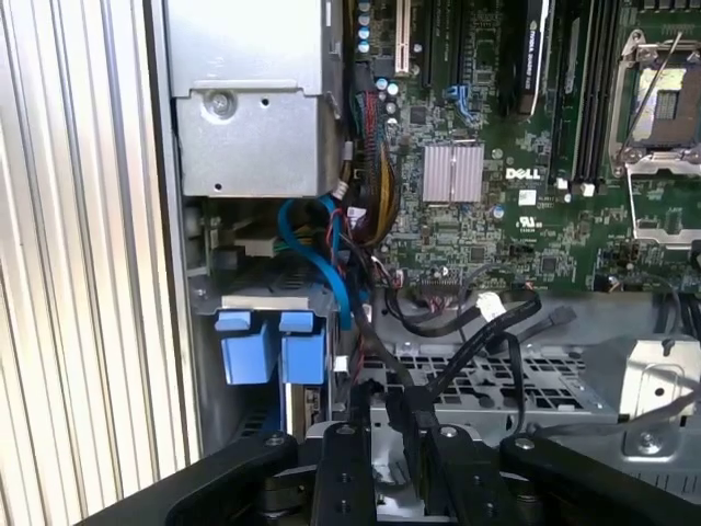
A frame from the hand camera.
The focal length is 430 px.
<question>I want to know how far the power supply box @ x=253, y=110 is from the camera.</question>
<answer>In camera coordinates, the power supply box @ x=253, y=110 has a depth of 0.188 m.</answer>
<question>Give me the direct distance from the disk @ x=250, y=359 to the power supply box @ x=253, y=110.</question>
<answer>The segment joining the disk @ x=250, y=359 and the power supply box @ x=253, y=110 has a length of 0.123 m.</answer>
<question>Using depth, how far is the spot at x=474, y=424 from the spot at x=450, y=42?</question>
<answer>The distance separating the spot at x=474, y=424 and the spot at x=450, y=42 is roughly 0.268 m.</answer>
